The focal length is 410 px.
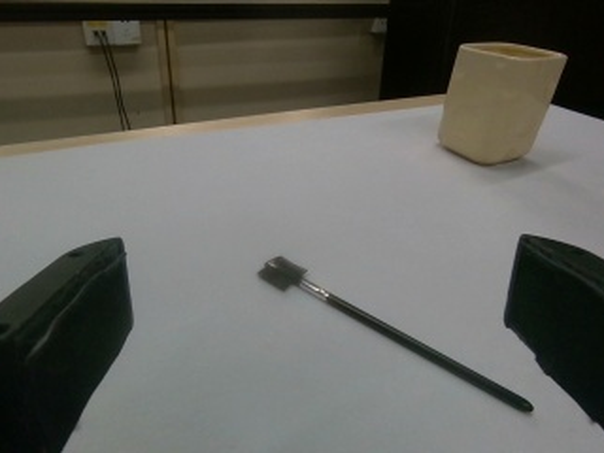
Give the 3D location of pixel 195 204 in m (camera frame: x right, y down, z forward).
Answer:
(-0.089, -0.018, 0.338)

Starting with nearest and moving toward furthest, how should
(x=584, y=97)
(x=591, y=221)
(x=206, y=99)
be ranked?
1. (x=591, y=221)
2. (x=584, y=97)
3. (x=206, y=99)

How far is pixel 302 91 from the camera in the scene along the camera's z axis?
1.77 m

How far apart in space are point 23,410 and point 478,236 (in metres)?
0.33

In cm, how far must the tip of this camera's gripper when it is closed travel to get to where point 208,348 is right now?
12.9

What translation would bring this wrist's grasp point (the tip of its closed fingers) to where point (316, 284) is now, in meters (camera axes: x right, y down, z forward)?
(0.006, 0.030, 0.153)

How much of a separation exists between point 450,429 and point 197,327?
0.450ft

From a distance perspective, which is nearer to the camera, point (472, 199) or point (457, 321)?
point (457, 321)

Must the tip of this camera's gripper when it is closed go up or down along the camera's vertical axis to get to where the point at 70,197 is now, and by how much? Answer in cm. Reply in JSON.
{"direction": "up", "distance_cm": 3.2}

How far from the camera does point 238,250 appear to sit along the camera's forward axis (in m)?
0.29

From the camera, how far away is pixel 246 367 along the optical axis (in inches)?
8.23

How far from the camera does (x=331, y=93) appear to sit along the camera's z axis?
72.79 inches

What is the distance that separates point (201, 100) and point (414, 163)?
4.303 feet

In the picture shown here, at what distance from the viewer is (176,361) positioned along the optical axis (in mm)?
208

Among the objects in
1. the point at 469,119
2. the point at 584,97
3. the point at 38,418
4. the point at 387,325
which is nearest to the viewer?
the point at 38,418

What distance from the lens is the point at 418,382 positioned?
8.28 inches

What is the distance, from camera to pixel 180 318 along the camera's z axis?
0.23 metres

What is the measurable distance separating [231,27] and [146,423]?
1554mm

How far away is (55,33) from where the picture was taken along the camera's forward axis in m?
1.20

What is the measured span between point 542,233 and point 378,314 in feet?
0.59

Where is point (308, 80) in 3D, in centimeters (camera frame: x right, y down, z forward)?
(2.5, -62.6, 175.5)

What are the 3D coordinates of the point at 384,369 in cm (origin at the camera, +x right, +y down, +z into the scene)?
(4.2, 7.4, 21.5)

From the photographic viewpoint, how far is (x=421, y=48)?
1419 millimetres

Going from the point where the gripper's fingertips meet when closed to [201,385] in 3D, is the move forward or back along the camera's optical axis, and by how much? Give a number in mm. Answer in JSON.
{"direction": "forward", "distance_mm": 84}

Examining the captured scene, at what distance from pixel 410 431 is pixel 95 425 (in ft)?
0.46

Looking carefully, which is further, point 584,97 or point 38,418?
point 584,97

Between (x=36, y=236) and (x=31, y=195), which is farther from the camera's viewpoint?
(x=31, y=195)
